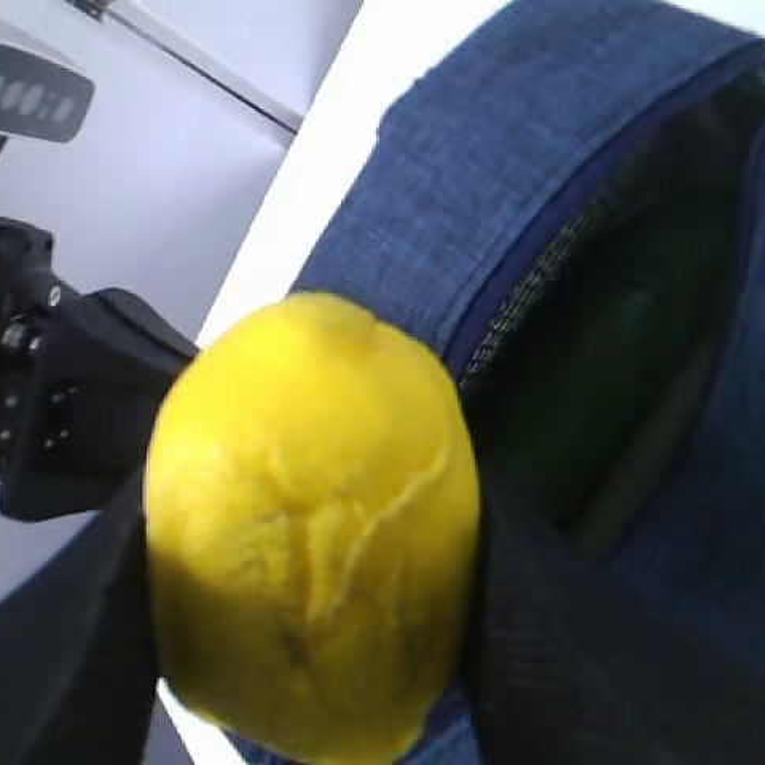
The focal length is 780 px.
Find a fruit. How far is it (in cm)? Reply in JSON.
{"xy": [313, 523], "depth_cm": 8.9}
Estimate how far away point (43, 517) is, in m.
0.217
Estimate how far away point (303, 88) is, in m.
0.663
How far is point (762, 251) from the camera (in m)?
0.141
